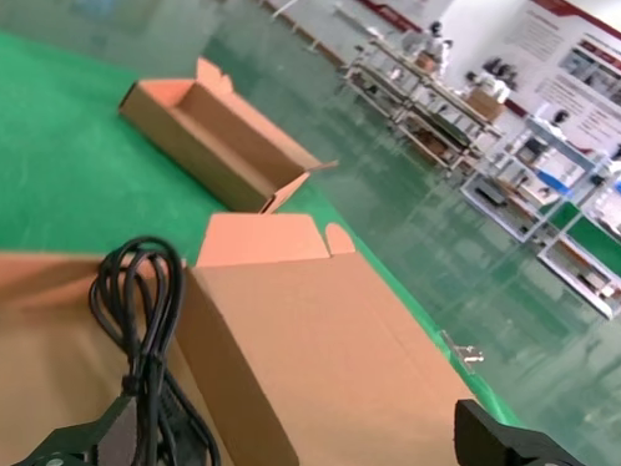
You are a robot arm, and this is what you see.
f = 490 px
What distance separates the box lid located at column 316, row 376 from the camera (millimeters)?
390 mm
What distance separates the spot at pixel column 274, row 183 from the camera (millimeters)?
770 mm
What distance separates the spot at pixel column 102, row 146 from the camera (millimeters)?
554 mm
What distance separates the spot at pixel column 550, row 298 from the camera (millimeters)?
4087 mm
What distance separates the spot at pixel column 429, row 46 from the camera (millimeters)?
5680 mm
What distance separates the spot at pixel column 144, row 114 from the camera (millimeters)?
618 mm
